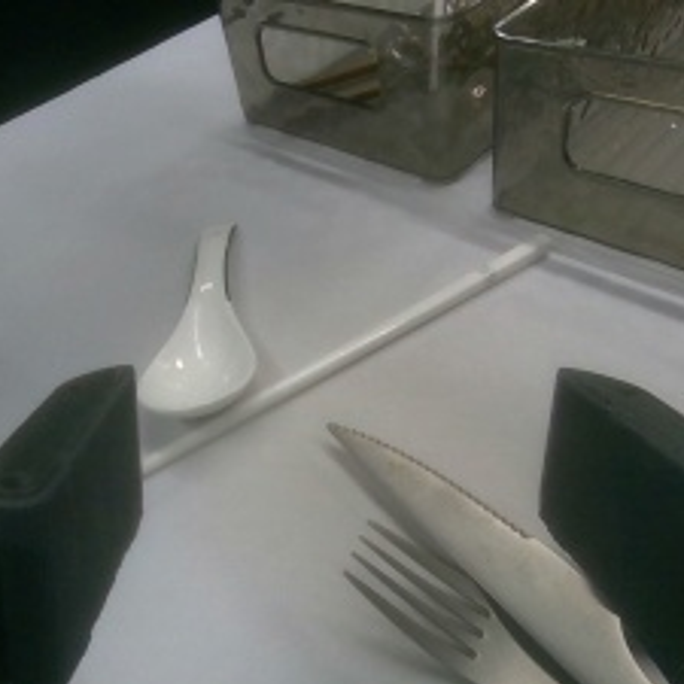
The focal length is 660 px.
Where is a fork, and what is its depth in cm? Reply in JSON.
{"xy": [460, 630], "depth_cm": 17.1}
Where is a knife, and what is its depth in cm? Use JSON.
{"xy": [527, 576], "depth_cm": 17.1}
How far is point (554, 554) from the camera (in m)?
0.174
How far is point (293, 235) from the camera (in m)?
0.309
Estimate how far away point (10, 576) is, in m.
0.066
